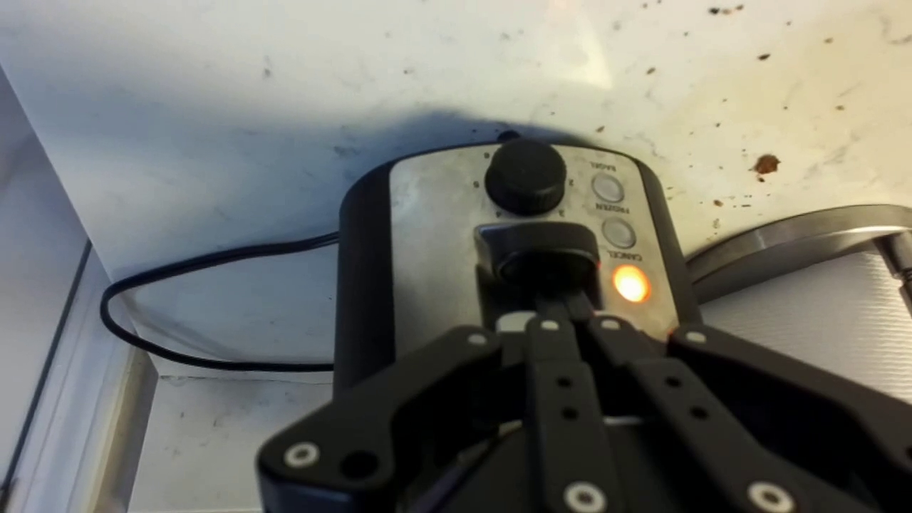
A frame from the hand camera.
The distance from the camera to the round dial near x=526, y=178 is 18.1 centimeters.
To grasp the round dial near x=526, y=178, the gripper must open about 2.8 centimeters.
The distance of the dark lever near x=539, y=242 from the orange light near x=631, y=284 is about 3.9 centimeters.
